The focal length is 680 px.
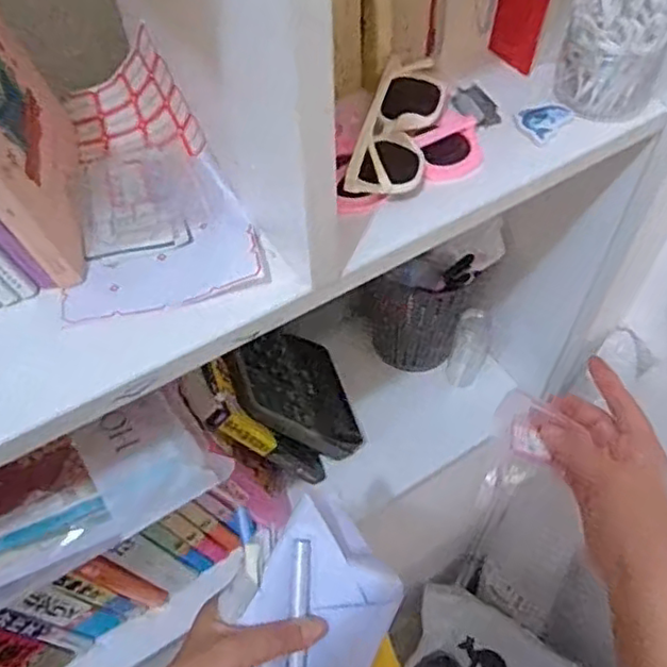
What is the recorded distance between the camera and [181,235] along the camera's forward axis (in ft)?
1.42

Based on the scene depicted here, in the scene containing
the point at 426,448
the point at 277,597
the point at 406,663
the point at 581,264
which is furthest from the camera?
the point at 406,663

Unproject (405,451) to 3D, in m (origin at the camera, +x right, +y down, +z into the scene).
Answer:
(0.089, 0.146, 0.823)

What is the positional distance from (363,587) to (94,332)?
231 mm

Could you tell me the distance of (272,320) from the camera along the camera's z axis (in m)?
0.41

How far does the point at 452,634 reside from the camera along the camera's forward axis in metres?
1.11

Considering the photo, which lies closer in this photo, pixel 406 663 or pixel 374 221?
pixel 374 221

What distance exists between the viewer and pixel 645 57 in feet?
1.52

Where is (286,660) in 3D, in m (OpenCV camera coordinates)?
(-0.030, 0.209, 0.423)

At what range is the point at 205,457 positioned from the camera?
1.618 ft

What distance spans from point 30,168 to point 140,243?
0.236 ft

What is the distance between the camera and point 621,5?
17.49 inches

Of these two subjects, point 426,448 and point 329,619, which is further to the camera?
point 426,448

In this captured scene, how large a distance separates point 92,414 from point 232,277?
0.363 feet

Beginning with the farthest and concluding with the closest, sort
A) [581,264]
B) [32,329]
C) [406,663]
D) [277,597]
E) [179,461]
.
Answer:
[406,663], [581,264], [179,461], [277,597], [32,329]

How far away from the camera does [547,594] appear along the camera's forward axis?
1.12 meters

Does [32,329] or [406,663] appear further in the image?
[406,663]

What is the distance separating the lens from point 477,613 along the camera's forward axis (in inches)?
44.47

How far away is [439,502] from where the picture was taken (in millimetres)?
1164

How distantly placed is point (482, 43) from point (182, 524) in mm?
503

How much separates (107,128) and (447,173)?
24.1cm

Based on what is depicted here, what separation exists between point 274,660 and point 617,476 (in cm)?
25.1

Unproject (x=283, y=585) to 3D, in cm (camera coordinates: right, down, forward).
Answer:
(-3.3, 16.6, 43.9)
